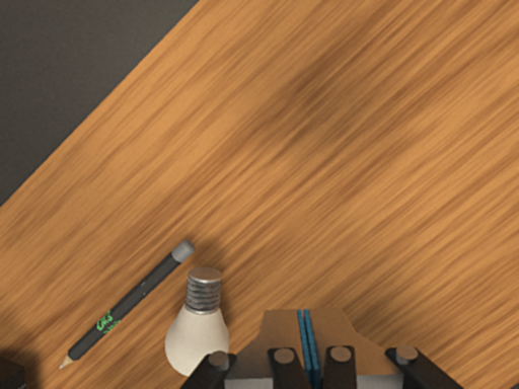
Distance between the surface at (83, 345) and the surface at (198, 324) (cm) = 7.3
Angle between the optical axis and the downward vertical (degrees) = 11
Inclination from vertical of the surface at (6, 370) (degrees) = 0
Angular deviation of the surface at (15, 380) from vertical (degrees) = 20
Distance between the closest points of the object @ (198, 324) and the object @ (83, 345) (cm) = 0.8
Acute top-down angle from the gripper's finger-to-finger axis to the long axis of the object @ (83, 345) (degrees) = 42
